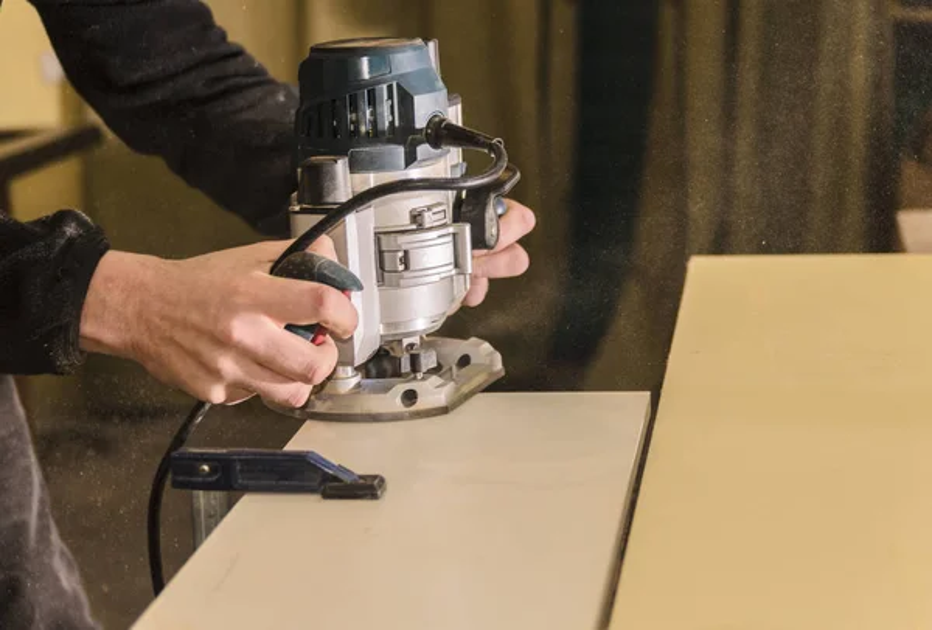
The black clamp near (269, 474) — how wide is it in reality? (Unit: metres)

Somewhere near 0.026 metres.

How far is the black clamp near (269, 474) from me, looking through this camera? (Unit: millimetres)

I'd say 1303 millimetres.

